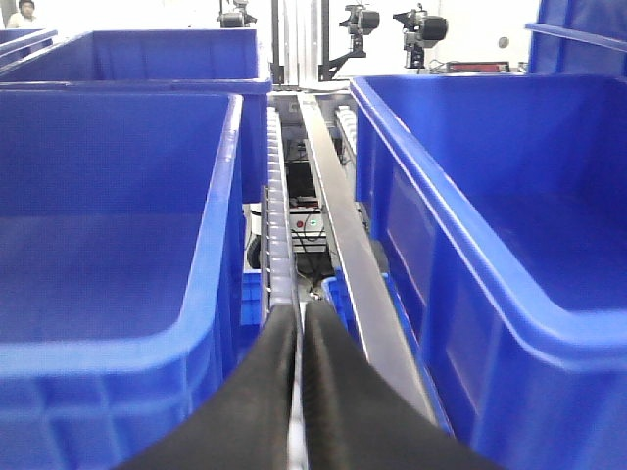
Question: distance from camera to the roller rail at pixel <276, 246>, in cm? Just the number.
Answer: 59.0

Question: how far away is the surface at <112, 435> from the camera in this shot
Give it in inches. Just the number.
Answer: 8.6

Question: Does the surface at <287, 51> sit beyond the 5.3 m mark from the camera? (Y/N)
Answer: N

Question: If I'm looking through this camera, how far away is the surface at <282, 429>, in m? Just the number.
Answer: 0.068

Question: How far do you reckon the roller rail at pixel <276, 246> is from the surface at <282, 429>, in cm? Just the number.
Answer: 52.3

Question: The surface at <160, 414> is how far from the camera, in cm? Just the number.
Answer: 21.5

